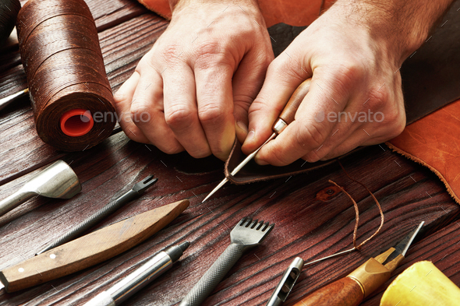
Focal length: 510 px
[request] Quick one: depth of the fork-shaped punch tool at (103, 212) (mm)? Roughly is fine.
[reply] 309 millimetres
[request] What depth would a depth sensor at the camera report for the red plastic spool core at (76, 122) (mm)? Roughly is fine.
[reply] 343 millimetres
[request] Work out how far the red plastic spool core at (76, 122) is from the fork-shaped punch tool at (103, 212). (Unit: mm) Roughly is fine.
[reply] 72 millimetres
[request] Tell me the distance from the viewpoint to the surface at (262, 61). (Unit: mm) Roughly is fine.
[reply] 360 millimetres
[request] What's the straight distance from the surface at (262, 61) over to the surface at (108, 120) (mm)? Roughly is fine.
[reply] 115 millimetres
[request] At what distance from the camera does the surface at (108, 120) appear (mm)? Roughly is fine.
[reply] 340 millimetres
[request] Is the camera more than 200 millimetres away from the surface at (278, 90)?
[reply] yes
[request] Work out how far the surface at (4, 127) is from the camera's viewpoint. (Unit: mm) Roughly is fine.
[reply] 368 millimetres
